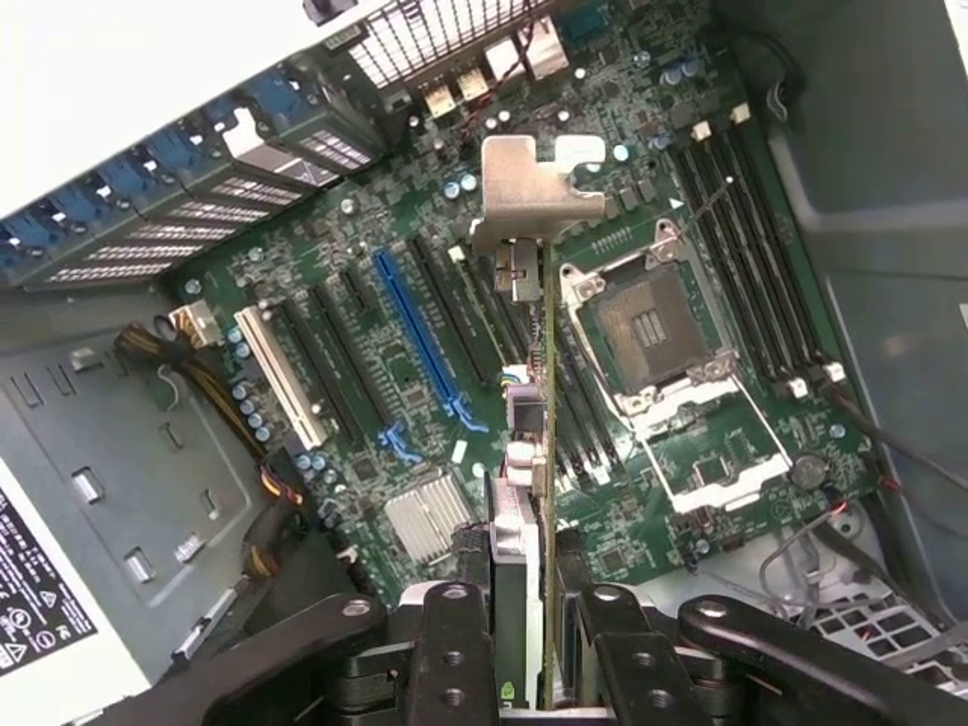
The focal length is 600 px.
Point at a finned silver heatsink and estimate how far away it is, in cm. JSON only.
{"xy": [428, 515], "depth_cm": 34.7}
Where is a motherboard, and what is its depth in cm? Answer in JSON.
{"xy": [725, 499], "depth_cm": 29.2}
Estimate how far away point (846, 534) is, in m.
0.365
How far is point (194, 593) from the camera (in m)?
0.261
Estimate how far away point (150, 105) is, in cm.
17.3
